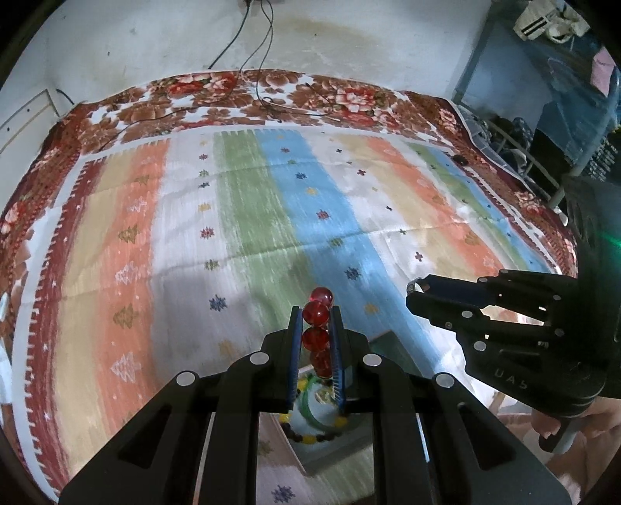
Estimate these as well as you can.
Seen from the camera, the point at (183, 285) lies at a depth of 27 centimeters.
Seen from the camera, the point at (257, 157) lies at a depth of 48 centimeters.
Seen from the camera, the point at (479, 99) lies at a depth of 101 centimeters.
Seen from the camera, the point at (139, 394) lies at a depth of 17 centimeters.
Seen from the camera, the point at (315, 125) lies at a depth of 64 centimeters.
Seen from the camera, the point at (431, 124) lies at a depth of 93 centimeters.
Seen from the camera, the point at (380, 317) lies at a depth of 30 centimeters.
Taking depth into account, the point at (183, 285) and the point at (139, 394) are 15 centimeters apart.
